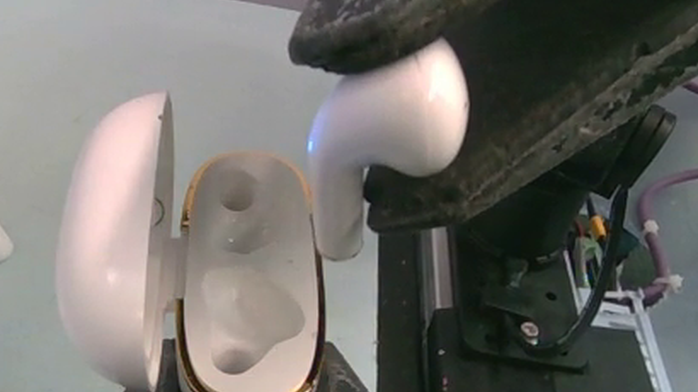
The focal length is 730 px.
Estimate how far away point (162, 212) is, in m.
0.113
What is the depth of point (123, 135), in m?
0.109
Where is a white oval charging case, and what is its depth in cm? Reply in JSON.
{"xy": [234, 270], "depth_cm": 11.9}
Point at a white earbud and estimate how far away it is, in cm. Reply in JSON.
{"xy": [390, 121], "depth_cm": 7.4}
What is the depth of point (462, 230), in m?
0.445
